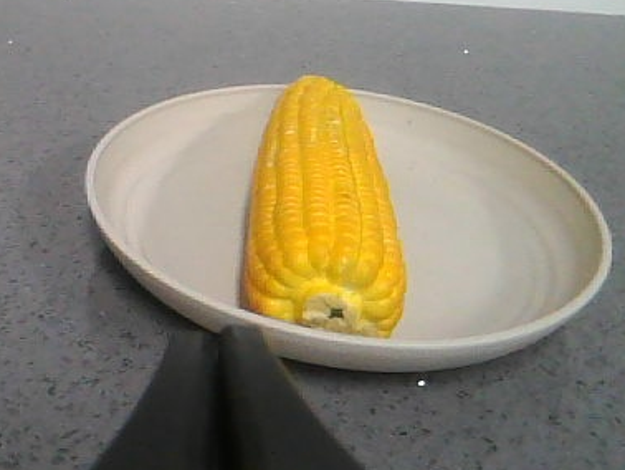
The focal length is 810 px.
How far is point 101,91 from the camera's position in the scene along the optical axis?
1.430ft

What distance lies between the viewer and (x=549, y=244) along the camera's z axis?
32.5 centimetres

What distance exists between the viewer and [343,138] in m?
0.298

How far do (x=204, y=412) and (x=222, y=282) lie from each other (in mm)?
194

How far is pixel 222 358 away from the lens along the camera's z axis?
11.5cm

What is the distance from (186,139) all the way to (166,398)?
0.274 metres

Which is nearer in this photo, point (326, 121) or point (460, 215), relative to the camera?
point (326, 121)

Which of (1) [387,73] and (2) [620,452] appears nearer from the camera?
(2) [620,452]

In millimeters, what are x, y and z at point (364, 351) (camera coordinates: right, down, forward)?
(14, 33, 238)

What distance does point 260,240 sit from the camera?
0.844 ft

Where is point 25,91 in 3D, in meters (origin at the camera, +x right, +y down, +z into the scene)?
(-0.154, -0.077, 0.424)

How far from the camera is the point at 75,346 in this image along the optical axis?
25.9 cm

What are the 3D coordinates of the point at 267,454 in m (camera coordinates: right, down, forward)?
(-0.005, 0.023, 0.088)

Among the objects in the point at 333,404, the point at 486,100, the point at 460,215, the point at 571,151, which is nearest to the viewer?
the point at 333,404

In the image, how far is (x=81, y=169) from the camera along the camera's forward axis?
359 mm

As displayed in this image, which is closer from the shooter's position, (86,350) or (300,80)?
(86,350)

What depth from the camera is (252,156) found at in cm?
36.5

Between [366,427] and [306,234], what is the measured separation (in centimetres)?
5.9

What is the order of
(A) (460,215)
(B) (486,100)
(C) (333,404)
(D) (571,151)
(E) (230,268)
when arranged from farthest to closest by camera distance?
(B) (486,100) > (D) (571,151) > (A) (460,215) > (E) (230,268) > (C) (333,404)

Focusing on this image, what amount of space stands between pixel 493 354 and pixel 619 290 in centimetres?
9.7

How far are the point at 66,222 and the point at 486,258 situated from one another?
0.543 ft

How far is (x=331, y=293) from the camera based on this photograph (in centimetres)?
24.3

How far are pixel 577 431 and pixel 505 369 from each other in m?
0.029
